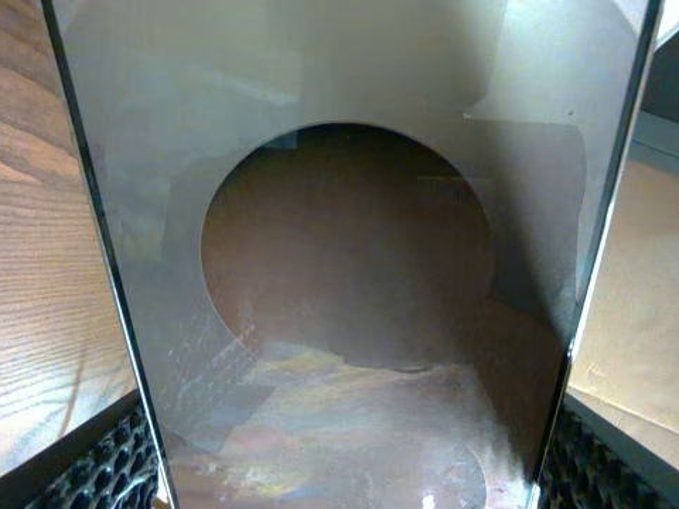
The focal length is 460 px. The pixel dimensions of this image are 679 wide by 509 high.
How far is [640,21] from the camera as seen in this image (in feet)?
0.211

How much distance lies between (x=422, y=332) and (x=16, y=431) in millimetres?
374

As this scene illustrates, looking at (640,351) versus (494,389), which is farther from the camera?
(640,351)

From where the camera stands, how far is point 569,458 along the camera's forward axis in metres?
0.084

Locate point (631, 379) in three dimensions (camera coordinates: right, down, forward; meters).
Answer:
(0.497, 0.213, 0.761)

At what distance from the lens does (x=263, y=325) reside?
0.087 metres

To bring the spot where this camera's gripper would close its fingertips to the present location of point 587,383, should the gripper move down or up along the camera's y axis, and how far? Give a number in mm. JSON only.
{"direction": "down", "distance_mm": 189}

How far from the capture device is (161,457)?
96 mm

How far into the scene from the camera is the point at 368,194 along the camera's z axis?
76 millimetres

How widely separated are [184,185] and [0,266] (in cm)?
24.9

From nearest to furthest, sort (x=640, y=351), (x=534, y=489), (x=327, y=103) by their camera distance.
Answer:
(x=327, y=103)
(x=534, y=489)
(x=640, y=351)

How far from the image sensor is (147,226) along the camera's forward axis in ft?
0.271

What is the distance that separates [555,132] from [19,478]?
0.091 m

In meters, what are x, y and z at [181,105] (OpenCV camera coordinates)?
(-0.025, -0.024, 0.074)

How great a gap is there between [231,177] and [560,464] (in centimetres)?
8.2

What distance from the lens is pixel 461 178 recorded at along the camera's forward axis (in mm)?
74

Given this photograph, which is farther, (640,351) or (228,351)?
(640,351)

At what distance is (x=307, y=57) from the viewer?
6.9cm

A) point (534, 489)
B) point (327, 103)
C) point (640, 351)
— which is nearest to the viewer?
point (327, 103)

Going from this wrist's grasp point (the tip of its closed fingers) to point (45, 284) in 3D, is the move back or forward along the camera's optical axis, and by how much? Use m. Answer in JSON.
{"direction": "forward", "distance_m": 0.210}

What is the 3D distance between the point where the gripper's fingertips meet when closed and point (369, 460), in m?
0.011

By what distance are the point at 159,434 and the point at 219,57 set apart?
0.249 ft

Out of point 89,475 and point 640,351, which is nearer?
point 89,475

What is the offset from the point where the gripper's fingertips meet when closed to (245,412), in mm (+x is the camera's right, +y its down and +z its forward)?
(-21, -2, -1)

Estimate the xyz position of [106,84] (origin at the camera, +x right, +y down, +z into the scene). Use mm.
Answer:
(-37, -27, 75)

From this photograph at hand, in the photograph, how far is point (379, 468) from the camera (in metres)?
0.098

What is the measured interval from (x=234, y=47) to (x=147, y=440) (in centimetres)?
7.8
